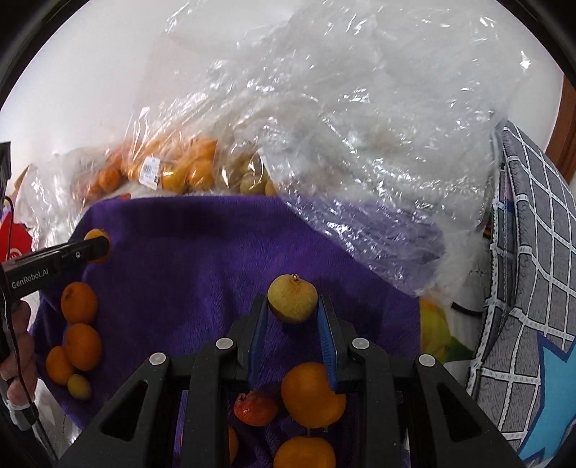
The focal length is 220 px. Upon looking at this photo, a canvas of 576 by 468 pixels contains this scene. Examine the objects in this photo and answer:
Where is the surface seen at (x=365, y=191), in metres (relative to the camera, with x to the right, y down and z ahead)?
(0.048, -0.035, 0.136)

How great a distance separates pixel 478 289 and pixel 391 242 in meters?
0.10

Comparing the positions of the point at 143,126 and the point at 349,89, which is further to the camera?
the point at 143,126

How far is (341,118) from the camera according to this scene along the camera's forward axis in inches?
5.59

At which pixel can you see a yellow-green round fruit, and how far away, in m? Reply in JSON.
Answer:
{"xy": [292, 297], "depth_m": 0.111}

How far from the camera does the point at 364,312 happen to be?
121mm

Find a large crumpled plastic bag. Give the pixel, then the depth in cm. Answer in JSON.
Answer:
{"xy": [360, 151], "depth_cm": 14.2}

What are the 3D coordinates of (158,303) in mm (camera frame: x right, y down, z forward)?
(-104, 45, 145)

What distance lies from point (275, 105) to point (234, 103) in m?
0.07

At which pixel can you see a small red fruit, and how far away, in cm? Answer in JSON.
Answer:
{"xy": [254, 409], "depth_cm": 8.6}

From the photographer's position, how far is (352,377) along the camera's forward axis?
6.5 cm

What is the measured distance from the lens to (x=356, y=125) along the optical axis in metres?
0.14

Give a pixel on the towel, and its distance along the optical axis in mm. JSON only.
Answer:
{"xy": [187, 245], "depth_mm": 173}

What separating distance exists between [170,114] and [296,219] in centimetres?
23.0

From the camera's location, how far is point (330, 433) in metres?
0.09

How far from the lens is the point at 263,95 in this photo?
0.563ft

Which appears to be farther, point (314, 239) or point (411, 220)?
point (314, 239)

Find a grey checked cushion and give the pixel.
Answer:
[532, 270]

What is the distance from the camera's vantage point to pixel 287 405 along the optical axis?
0.09 metres

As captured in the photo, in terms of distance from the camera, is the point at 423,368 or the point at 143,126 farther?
the point at 143,126

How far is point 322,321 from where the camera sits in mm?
99

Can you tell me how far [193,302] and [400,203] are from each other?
155mm
